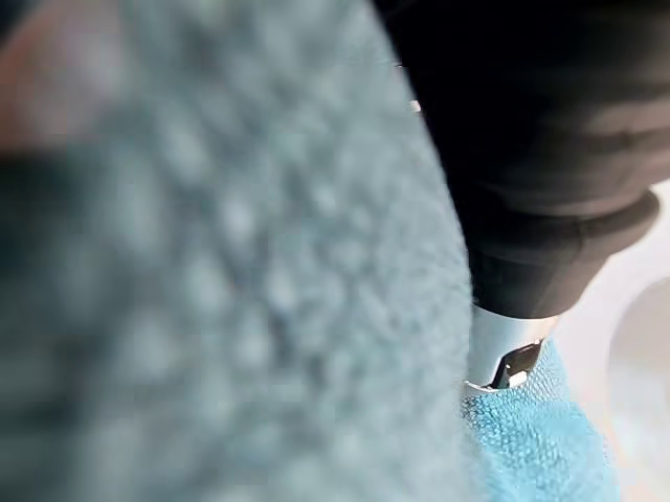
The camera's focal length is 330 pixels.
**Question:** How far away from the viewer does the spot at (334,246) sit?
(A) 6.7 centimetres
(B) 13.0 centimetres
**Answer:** A

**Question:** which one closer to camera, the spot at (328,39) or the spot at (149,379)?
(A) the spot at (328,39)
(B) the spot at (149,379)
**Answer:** B

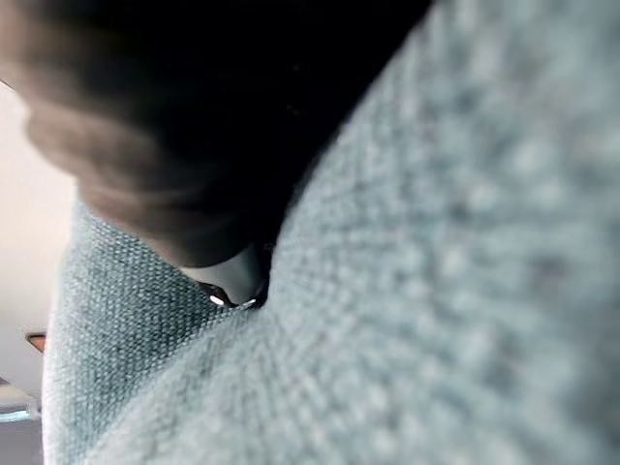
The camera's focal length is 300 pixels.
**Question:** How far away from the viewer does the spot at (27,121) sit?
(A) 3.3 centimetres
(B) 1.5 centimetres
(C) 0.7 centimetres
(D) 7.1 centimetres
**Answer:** D

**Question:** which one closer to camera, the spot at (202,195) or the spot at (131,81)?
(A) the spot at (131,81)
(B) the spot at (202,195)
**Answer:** A

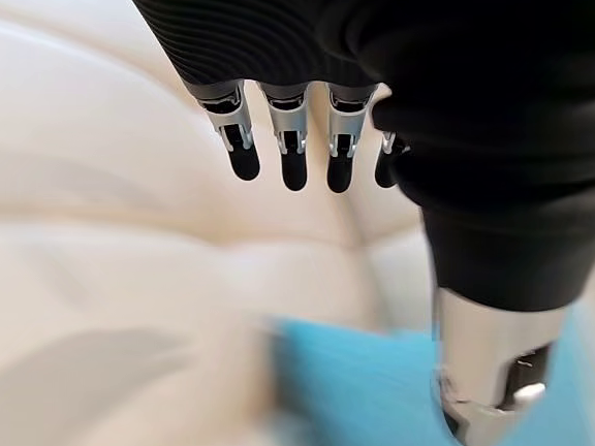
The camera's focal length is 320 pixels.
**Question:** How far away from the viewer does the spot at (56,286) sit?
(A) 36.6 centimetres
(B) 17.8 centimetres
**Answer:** B

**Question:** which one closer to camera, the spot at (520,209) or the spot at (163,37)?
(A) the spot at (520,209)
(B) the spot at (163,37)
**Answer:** A

